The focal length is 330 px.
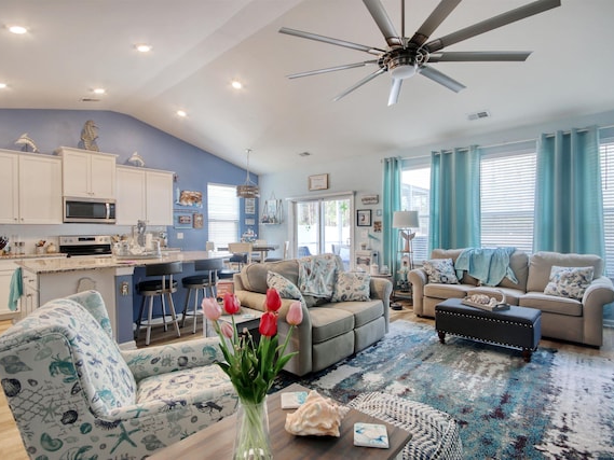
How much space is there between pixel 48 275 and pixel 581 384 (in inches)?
179

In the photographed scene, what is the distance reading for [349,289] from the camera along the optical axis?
365 centimetres

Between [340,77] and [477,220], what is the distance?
2948 millimetres

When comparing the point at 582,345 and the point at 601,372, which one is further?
the point at 582,345

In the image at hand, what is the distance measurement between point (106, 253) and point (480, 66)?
6.31 meters

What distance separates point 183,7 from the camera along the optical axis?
3.04 meters

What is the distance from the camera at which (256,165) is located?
782 centimetres

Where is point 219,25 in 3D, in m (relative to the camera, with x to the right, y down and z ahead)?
(-0.91, -2.15, 3.48)

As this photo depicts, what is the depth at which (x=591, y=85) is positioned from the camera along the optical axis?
3645 mm

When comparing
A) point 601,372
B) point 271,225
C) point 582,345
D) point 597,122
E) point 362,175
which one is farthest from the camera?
point 271,225

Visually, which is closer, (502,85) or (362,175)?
(502,85)

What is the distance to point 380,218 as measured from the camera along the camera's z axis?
20.0ft

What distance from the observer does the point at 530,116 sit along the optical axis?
4385 millimetres

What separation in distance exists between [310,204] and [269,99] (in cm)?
298

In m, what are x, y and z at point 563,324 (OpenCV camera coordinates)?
(2.79, 1.03, 3.46)

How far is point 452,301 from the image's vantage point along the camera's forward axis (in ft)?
11.9

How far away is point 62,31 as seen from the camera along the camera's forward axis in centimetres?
315

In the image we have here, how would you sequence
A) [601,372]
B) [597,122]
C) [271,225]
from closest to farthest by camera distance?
[601,372] < [597,122] < [271,225]

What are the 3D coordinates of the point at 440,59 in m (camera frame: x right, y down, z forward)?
(0.95, -1.21, 2.30)

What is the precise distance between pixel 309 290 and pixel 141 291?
190 centimetres

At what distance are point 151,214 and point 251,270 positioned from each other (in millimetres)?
3929

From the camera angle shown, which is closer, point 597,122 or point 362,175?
point 597,122

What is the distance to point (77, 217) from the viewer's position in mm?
5389
